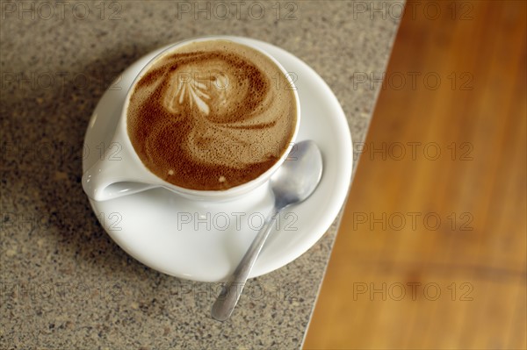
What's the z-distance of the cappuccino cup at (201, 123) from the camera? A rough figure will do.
450 mm.
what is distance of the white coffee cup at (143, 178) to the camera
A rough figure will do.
440 mm.
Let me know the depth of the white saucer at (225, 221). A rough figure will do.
471 mm.
